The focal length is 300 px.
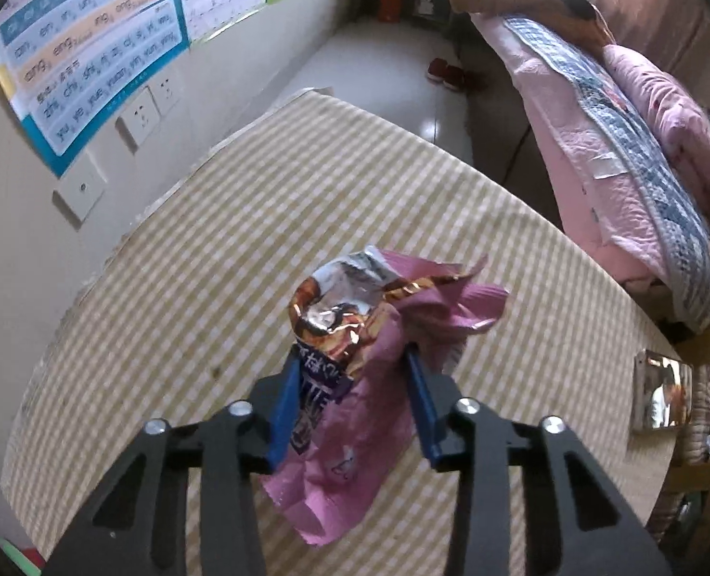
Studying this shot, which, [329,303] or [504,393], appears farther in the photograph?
[504,393]

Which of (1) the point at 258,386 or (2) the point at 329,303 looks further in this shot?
(2) the point at 329,303

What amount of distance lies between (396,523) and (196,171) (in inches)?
10.36

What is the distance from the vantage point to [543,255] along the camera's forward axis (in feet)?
0.627

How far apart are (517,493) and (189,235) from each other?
0.261 meters

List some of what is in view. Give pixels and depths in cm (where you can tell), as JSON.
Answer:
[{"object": "pink quilt", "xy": [599, 144]}, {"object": "shiny silver packet", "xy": [661, 394]}, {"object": "checked tablecloth", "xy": [204, 273], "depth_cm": 16.0}, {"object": "crumpled purple snack wrapper", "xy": [358, 437], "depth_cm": 10.5}]

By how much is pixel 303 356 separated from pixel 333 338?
1.4 centimetres

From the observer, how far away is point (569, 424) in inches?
5.68

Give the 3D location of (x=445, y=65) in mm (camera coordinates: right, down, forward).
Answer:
(405, -985, 994)

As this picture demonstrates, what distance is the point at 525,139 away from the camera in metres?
0.476

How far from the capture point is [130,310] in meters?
0.145

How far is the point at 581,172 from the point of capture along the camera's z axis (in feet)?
0.916

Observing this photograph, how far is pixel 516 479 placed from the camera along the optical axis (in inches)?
5.14

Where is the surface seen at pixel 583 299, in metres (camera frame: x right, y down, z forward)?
(0.178, 0.011, 0.181)

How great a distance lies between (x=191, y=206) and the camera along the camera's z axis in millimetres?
176

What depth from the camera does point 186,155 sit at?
1.850 ft

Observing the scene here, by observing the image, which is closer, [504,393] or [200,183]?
[504,393]

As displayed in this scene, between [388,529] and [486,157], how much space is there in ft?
2.821
